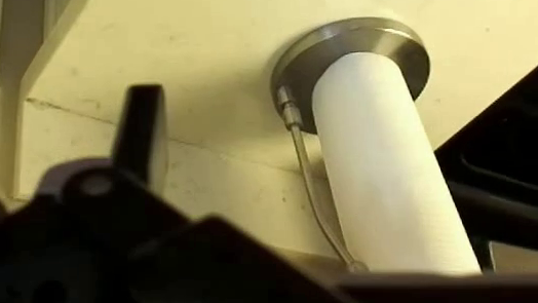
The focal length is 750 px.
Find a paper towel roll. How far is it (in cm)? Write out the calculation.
Pixel: (402, 225)
Edge pixels: (332, 195), (434, 154)
Apparent size = sqrt((434 - 332)^2 + (195 - 154)^2) = 110 px
Physical size ≈ 10.4 cm
Depth = focal length * physical size / apparent size = 750 * 10.4 / 110 = 70.9 cm
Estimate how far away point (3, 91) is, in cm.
75.4
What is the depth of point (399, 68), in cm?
81.0
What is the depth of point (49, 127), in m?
0.749
